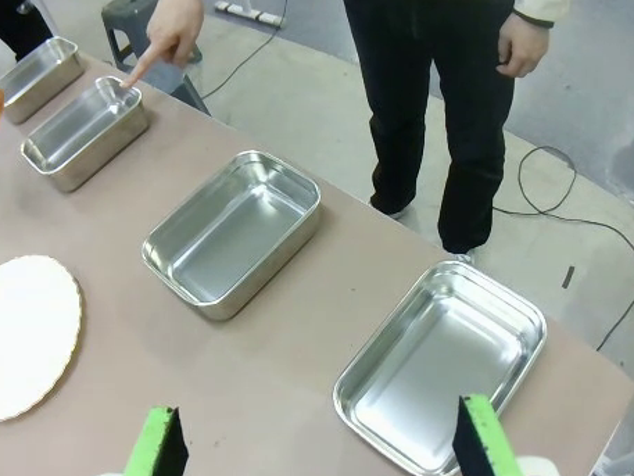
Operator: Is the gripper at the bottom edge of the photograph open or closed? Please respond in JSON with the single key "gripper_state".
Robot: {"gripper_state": "open"}
Operator: Is the spot at pixel (515,282) in excess of 300cm from the lens? Answer in JSON.
Robot: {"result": false}
Operator: Estimate the camera's range to the plate at (11,337). Give it in cm. Answer in JSON.
Robot: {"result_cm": 52.9}
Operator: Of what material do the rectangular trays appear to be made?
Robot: Shiny metal, possibly stainless steel
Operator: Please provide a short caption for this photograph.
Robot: Metal trays on a brown table
Operator: The spot at pixel (577,79) vs the spot at pixel (269,221): is the first one nearer the camera? Answer in JSON.
Robot: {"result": false}
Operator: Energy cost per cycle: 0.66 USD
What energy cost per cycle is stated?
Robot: The stated energy cost per cycle is 0.66 USD.
Operator: The spot at pixel (408,176) is how far from the camera (cm)? Answer in JSON.
Robot: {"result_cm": 137.6}
